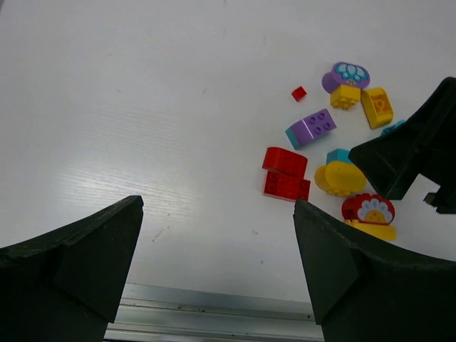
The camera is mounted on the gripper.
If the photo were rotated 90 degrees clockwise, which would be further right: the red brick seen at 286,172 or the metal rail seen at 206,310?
the red brick
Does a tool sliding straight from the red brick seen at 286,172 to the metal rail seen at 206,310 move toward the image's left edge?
yes
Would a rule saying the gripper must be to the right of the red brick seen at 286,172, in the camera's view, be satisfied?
no
